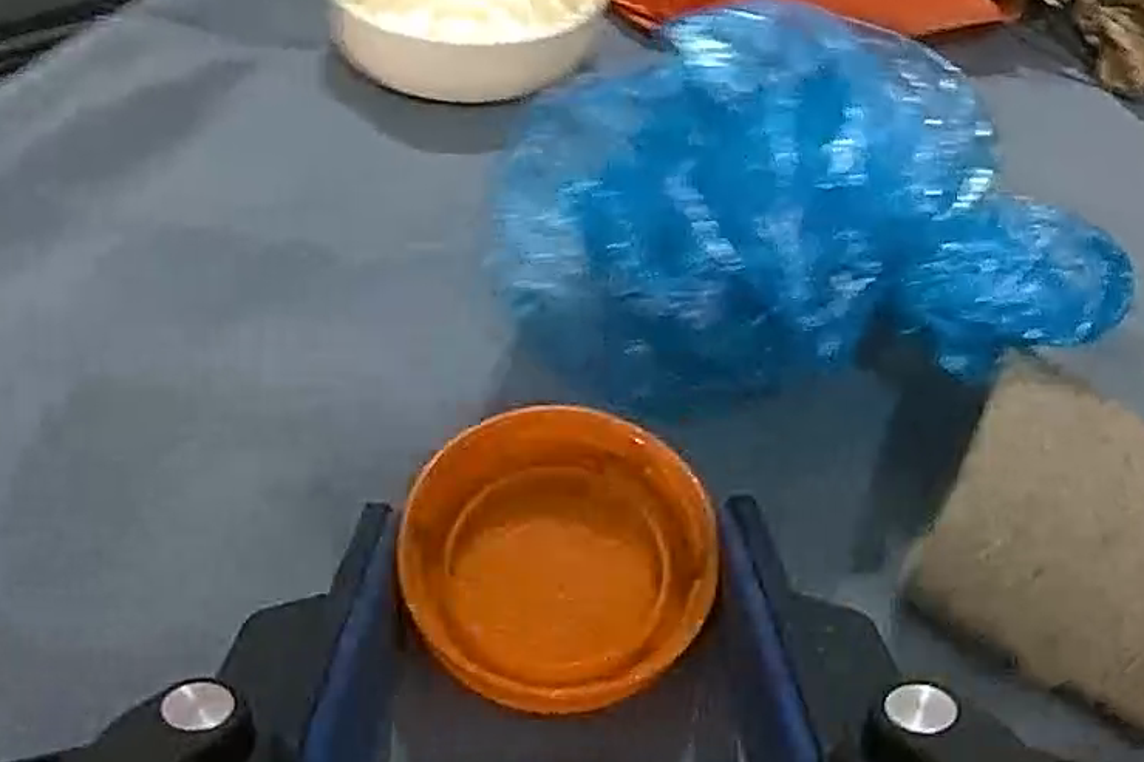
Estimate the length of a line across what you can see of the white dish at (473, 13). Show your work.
Real span ≈ 5.9 cm
Edges: (331, 10), (605, 10)
Span in pixels = 605 − 331 = 274 px
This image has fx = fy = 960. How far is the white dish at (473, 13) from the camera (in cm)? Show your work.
Depth = focal length × real span / span in pixels = 960 × 5.9 / 274 = 20.7 cm
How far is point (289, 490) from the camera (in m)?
0.13
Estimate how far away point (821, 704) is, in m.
0.08
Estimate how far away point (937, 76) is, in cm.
14.3
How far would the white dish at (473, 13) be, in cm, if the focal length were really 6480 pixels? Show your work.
Depth = focal length × real span / span in pixels = 6480 × 5.9 / 274 = 139.5 cm
